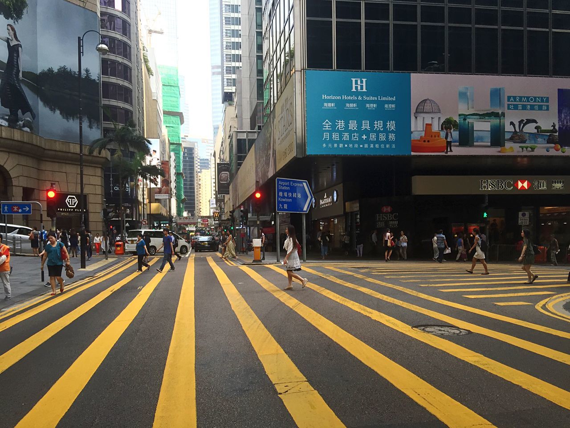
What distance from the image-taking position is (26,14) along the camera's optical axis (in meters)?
36.1

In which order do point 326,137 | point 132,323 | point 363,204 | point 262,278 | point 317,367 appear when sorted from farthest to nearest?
point 363,204 > point 326,137 > point 262,278 > point 132,323 > point 317,367

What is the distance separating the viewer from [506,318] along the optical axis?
8.62 meters

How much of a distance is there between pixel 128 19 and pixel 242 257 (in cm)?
4752

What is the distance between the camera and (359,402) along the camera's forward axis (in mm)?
4469

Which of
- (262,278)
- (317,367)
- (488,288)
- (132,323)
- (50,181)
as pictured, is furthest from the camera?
(50,181)

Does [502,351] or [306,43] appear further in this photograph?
[306,43]

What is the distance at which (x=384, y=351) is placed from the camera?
20.8 ft

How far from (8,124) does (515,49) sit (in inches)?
1416

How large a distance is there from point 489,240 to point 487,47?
43.5 feet

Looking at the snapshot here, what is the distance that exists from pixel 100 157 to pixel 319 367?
4198 centimetres

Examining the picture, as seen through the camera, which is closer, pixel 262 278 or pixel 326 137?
pixel 262 278

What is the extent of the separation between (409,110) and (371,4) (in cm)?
661

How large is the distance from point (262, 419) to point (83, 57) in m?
45.2

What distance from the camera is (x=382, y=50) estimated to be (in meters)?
26.1

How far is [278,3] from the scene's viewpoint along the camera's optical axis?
104 feet

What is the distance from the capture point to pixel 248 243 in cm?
3766

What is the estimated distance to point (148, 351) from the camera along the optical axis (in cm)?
653

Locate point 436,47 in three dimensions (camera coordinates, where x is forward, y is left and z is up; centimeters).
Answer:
(2656, -895, 979)

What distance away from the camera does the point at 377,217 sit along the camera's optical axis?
3167 cm

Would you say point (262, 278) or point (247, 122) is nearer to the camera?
point (262, 278)

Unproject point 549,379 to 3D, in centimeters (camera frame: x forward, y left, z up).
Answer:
(518, -305, -190)

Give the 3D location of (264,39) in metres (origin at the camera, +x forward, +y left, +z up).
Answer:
(40.00, 1.80, 15.54)
